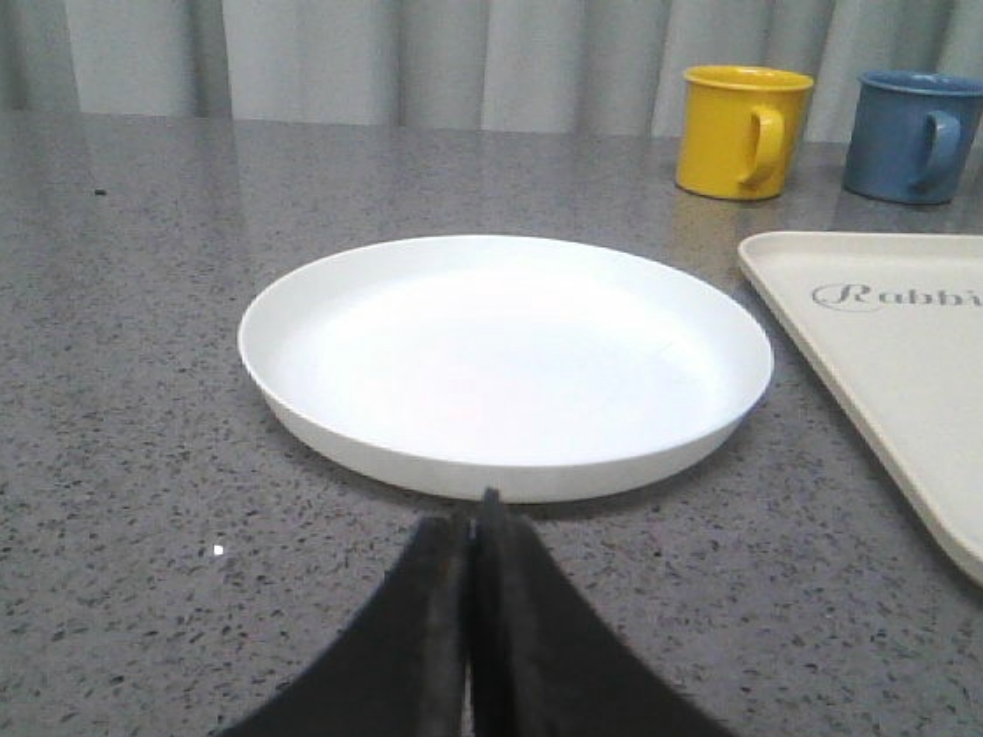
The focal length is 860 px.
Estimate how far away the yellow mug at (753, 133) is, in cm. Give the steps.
Real size ~ 6.5 cm
Opposite edges: (685, 127), (796, 137)
Size in pixels = sqrt((796 - 685)**2 + (137 - 127)**2) = 111 px
Depth = focal length * real size / size in pixels = 860 * 6.5 / 111 = 50.4 cm
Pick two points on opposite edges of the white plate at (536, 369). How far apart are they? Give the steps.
Real size ~ 17.0 cm
Opposite edges: (241, 354), (767, 382)
Size in pixels = sqrt((767 - 241)**2 + (382 - 354)**2) = 527 px
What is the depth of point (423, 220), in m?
0.48
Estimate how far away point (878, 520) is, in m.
0.24
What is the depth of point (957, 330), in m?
0.35
